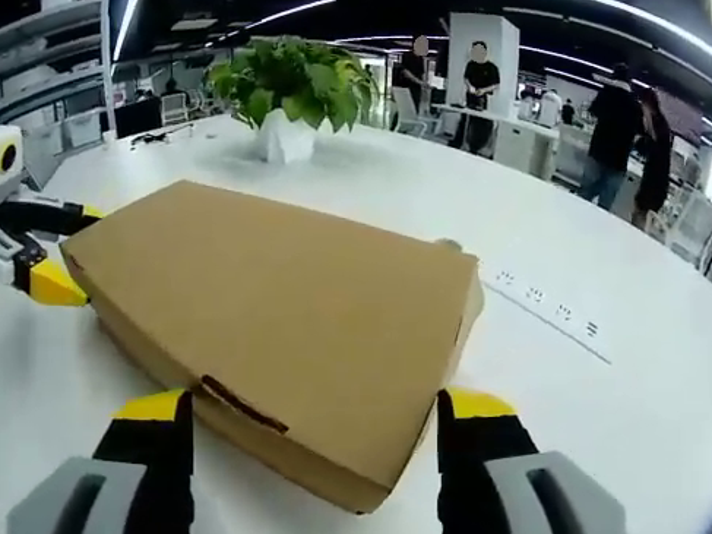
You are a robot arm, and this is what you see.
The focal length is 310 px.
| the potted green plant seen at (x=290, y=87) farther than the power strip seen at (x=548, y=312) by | 9.1in. |
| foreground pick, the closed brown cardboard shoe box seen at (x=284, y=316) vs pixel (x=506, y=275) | The closed brown cardboard shoe box seen at (x=284, y=316). |
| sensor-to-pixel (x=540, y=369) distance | 8.9in. |
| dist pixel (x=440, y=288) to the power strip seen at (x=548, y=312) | 8.5in. |
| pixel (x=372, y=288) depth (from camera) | 6.1in. |
